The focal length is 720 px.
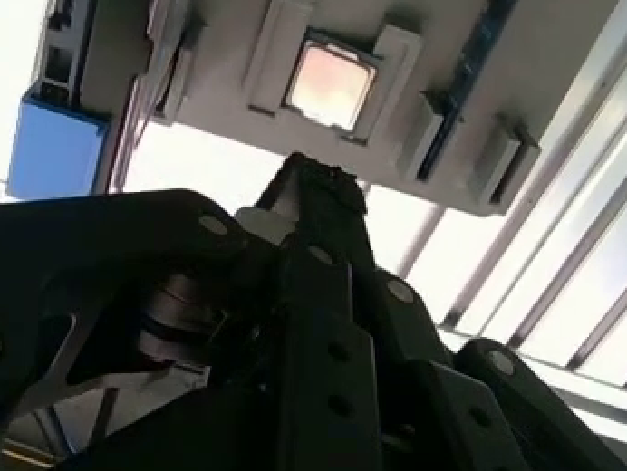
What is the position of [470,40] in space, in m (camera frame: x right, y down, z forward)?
(0.066, -0.082, 0.310)

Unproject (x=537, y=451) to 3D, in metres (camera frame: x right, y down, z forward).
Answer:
(0.033, 0.032, 0.109)

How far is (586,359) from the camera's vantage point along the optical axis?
0.417 m

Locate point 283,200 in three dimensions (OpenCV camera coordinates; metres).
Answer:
(-0.006, -0.007, 0.149)

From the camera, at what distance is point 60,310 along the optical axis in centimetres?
9.0

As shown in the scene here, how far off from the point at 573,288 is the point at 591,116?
0.321 feet

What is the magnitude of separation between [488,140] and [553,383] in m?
0.170

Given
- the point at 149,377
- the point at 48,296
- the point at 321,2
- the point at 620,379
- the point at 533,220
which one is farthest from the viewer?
the point at 620,379

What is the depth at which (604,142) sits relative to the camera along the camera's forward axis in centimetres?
34.9

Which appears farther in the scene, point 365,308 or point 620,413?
point 620,413

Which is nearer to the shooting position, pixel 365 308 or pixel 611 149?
pixel 365 308

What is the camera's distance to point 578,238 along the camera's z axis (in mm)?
375

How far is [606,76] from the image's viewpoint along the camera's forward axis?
332 mm

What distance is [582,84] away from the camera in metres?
0.333

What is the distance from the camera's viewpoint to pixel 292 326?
0.093m

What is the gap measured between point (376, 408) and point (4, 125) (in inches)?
11.84

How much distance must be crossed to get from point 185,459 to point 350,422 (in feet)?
0.063

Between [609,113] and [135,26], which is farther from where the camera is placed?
[609,113]

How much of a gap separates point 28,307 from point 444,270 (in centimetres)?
32.2

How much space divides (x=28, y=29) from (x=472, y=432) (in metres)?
0.290

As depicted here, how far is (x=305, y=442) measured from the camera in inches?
2.96

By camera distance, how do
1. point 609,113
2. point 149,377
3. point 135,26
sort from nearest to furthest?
point 149,377
point 135,26
point 609,113

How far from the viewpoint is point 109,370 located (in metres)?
0.103
